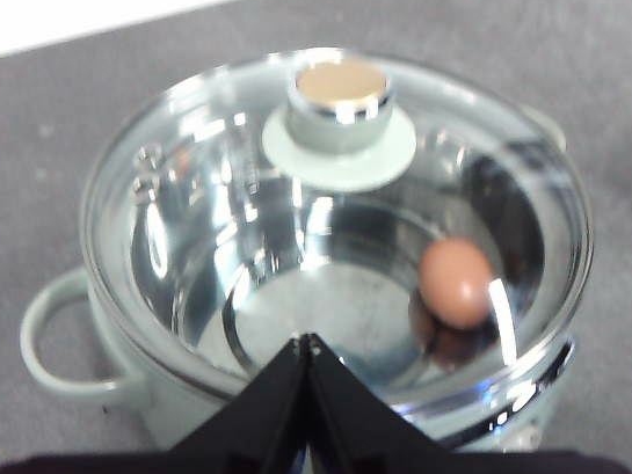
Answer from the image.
Depth to the lid at <204, 199>, please. (in inches) 12.0 inches
Determine whether the pot at <147, 395> is located at a distance greater than 17 inches from the camera. No
please estimate depth for the reddish-brown egg at <455, 279>
(in inches) 11.6 inches
Pixel <227, 169> vs pixel <515, 270>, which is nearer the lens? Pixel <515, 270>
how far apart the lid at <204, 199> and the pot at <147, 395>
(in inches) 4.8 inches
